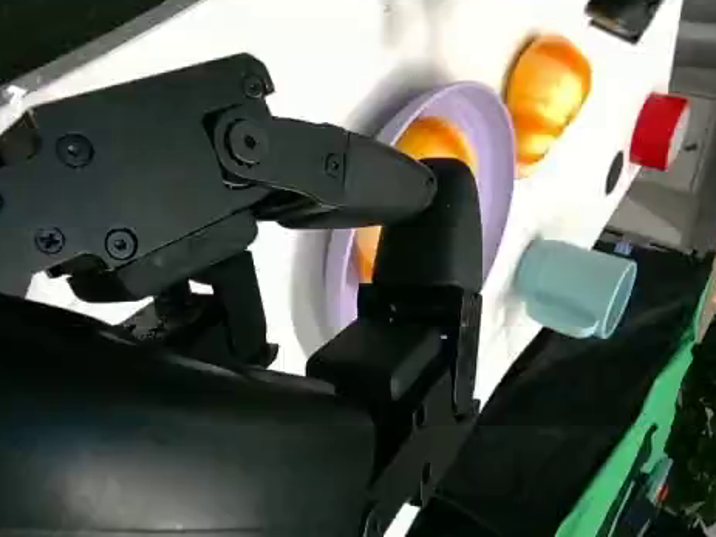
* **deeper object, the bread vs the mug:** The mug
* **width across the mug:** 4.4 in
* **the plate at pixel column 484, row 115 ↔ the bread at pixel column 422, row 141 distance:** 3.3 in
